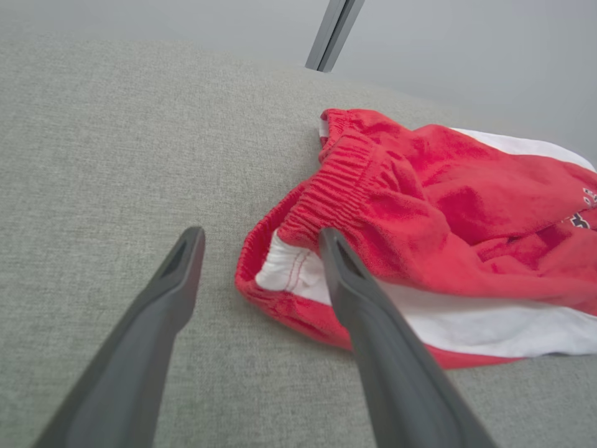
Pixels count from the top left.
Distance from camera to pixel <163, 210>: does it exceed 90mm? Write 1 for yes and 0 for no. 1
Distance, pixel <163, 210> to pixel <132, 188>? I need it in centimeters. Around 2.3cm.
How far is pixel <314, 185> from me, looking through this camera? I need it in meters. The camera is 0.118m from pixel <314, 185>.
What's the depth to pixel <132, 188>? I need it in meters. Pixel <132, 188> sits about 0.163m away.
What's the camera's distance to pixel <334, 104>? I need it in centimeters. It's about 30.3cm away.
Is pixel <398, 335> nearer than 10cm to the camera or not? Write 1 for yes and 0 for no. 1
